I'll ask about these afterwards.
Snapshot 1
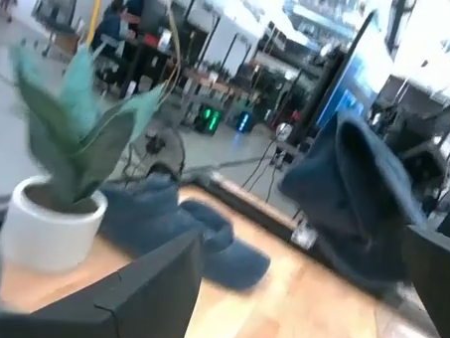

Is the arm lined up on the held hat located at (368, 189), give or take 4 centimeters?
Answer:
Nope
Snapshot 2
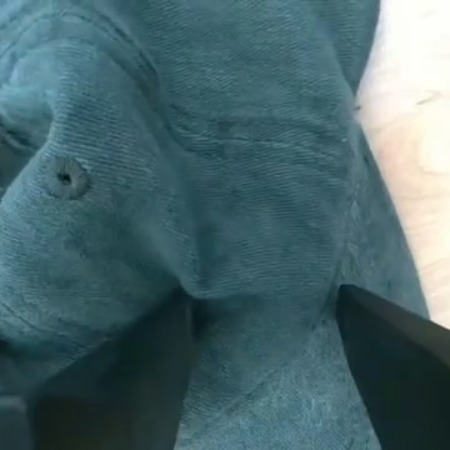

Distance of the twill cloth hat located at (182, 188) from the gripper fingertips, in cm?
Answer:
3.8 centimeters
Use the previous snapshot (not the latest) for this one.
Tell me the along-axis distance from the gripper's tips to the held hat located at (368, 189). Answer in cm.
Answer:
18.1 centimeters
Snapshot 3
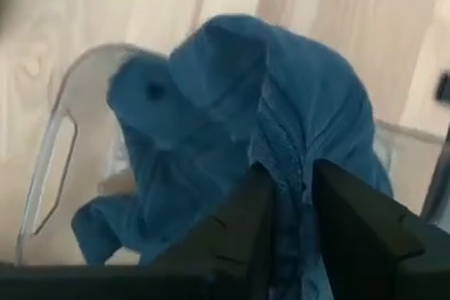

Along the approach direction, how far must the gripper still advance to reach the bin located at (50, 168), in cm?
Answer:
18.6 centimeters
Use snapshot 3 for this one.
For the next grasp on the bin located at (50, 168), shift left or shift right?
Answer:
Left
